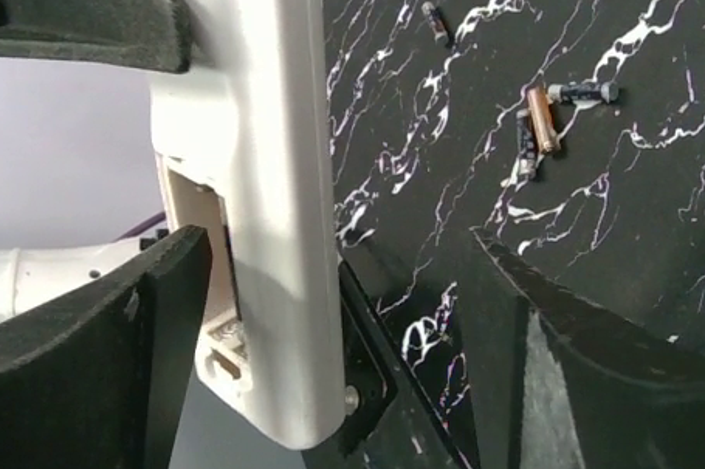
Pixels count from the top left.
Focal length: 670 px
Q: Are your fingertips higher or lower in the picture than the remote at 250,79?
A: Lower.
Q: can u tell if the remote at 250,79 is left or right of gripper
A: Left.
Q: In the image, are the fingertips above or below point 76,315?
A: Above.
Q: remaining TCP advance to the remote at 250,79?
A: 0.007 m.
